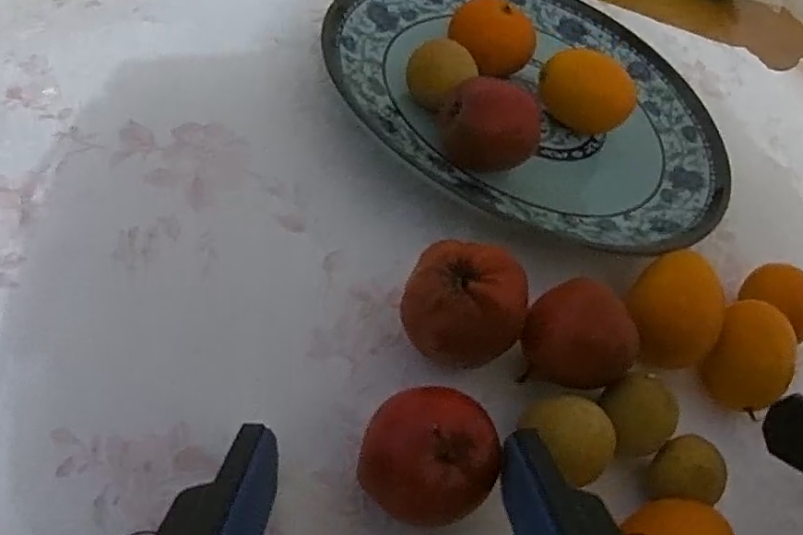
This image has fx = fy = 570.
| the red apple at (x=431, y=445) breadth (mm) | 29 |
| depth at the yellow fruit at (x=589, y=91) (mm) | 194 |
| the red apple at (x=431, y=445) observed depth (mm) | 109 |
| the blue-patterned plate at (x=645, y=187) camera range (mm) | 200 |
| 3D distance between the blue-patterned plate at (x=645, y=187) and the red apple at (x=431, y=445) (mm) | 147 |
